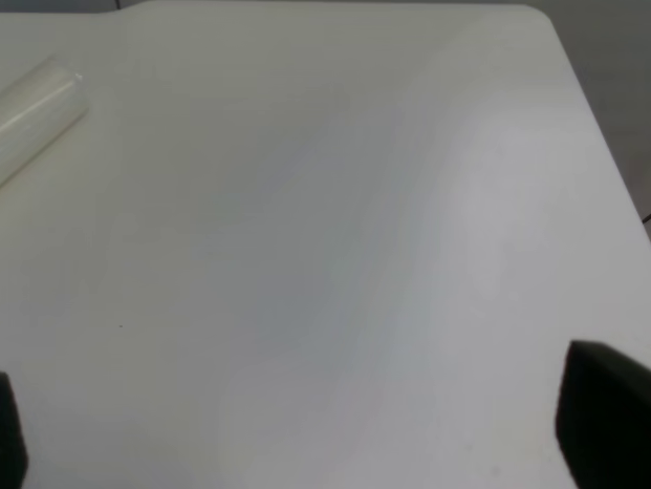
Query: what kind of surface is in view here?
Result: it's a smooth, plain white tabletop.
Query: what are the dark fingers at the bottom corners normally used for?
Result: gripping and picking things up
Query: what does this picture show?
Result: a mostly empty white tabletop with a pale, shiny cylindrical object at the left edge and dark gripper fingers at the lower corners.
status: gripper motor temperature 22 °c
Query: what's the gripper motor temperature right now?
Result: 22 °c
Query: distance from the point at [30, 122] to the spot at pixel [96, 299]?
Result: Roughly 144 mm
Query: Along the viewing direction, how far away is the point at [30, 122]?
Result: Roughly 463 mm
